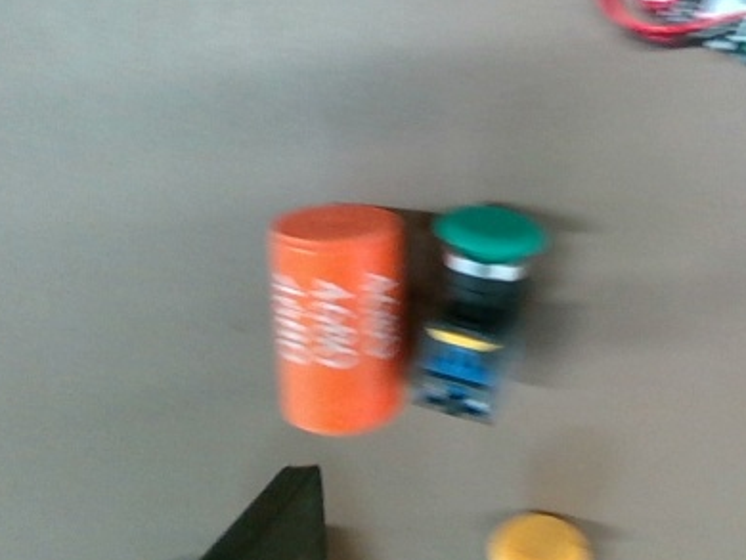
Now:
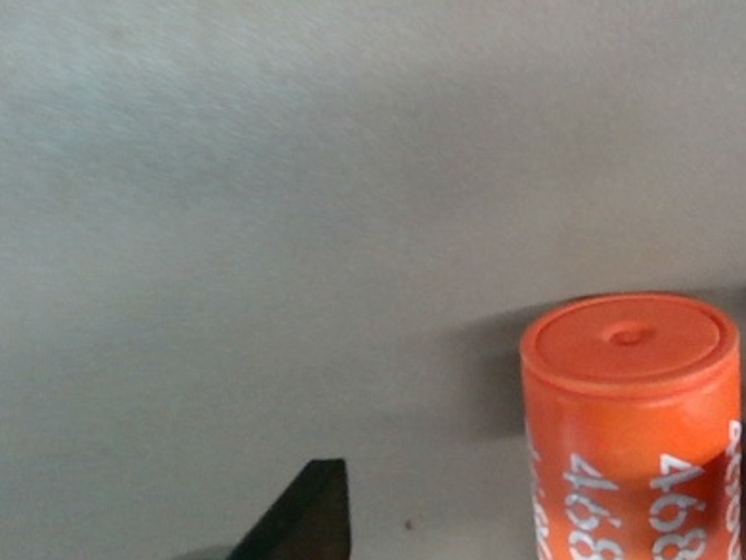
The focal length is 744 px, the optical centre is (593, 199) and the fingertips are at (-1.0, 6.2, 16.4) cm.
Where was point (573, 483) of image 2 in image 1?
[285, 292]
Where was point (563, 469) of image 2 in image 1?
[280, 284]
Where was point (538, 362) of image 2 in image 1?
[281, 228]
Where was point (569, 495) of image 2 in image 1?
[283, 299]
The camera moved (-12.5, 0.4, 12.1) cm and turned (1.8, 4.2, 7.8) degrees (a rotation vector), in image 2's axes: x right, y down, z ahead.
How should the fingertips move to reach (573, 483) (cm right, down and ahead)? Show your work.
Match in image 1: (285, 292)
Lens distortion: small
With the camera's turn undone = (285, 292) rotated by (-1.8, -4.2, -7.8) degrees = (235, 366)
Disparity in x = 235 − 573 = -338 px
Pixels from centre = 235 − 593 = -358 px
Depth = (focal length × move right − pixels from centre × move ahead) ÷ disparity = (744 × (-12.5) − (-358) × 12.1) ÷ (-338) = (-9300 − (-4331.8)) ÷ (-338) = -4968.2 ÷ (-338) = 14.7 cm
Right of the camera = (x − centre x) × depth ÷ focal length = (573 − 593) × 14.7 ÷ 744 = -0.4 cm
Down from the camera = (y − centre y) × depth ÷ focal length = (483 − 199) × 14.7 ÷ 744 = 5.6 cm
Offset = (right, down, depth) − fingertips = (-0.4, 5.6, 14.7) − (-1.0, 6.2, 16.4) = (0.6, -0.6, -1.7) cm
Between the fingers? yes
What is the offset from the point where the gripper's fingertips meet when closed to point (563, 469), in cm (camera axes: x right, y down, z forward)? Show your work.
Match in image 1: (280, 284)
Lens distortion: small
With the camera's turn undone = (280, 284) rotated by (-1.8, -4.2, -7.8) degrees = (229, 358)
Disparity in x = 229 − 563 = -334 px
Pixels from centre = 229 − 593 = -364 px
Depth = (focal length × move right − pixels from centre × move ahead) ÷ disparity = (744 × (-12.5) − (-364) × 12.1) ÷ (-334) = (-9300 − (-4404.4)) ÷ (-334) = -4895.6 ÷ (-334) = 14.7 cm
Right of the camera = (x − centre x) × depth ÷ focal length = (563 − 593) × 14.7 ÷ 744 = -0.6 cm
Down from the camera = (y − centre y) × depth ÷ focal length = (469 − 199) × 14.7 ÷ 744 = 5.3 cm
Offset = (right, down, depth) − fingertips = (-0.6, 5.3, 14.7) − (-1.0, 6.2, 16.4) = (0.4, -0.9, -1.7) cm
Between the fingers? yes
